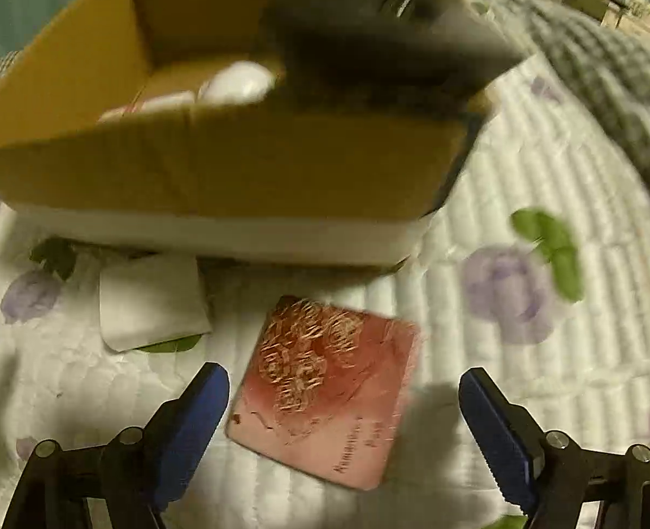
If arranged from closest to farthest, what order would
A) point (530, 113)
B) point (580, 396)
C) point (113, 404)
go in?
point (580, 396) < point (113, 404) < point (530, 113)

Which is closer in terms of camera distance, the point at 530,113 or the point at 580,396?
the point at 580,396

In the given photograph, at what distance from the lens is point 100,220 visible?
11.2 cm

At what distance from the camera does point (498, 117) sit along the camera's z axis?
0.166m

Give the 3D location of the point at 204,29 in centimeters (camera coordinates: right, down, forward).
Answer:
(-9.7, -18.4, 20.2)

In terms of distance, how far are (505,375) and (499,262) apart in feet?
0.163

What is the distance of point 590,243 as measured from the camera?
0.123m

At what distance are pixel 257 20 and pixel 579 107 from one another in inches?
9.27

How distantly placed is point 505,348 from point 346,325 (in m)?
0.066

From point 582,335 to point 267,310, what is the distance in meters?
0.141

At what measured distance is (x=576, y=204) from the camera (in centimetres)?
13.2

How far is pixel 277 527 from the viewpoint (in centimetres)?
10.4

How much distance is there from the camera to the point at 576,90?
16.9 centimetres

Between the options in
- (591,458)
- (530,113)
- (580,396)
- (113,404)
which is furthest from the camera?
(530,113)

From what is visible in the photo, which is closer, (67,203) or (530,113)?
(67,203)

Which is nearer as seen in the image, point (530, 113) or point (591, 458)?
point (591, 458)

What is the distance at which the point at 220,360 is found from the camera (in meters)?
0.141

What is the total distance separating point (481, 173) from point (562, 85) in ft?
0.420

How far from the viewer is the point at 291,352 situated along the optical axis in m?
0.135

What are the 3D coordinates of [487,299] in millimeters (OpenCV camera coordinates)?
(68, 14, 129)

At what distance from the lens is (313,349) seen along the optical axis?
133 mm

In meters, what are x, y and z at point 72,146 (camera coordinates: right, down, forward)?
(-0.069, -0.032, 0.068)

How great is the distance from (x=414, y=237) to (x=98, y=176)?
0.106 metres
